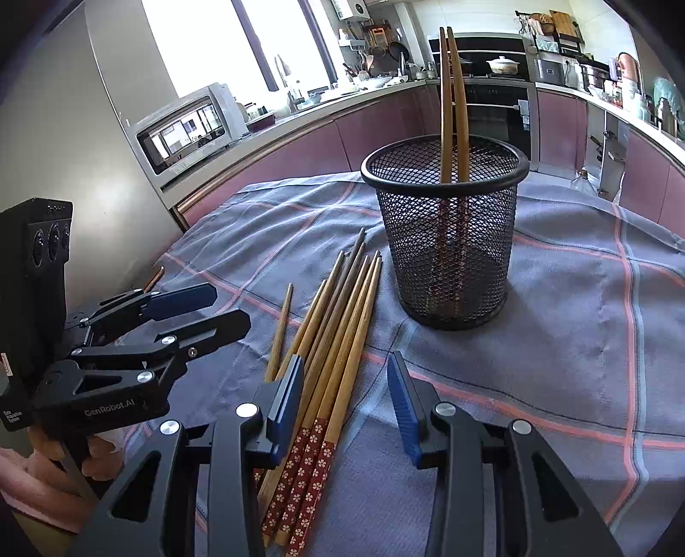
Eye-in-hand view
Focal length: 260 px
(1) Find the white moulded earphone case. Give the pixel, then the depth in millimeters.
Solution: white moulded earphone case not found
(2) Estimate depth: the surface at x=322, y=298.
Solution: 202 mm
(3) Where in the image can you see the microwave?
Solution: x=189, y=124
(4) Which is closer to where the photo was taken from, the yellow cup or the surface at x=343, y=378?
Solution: yellow cup not found
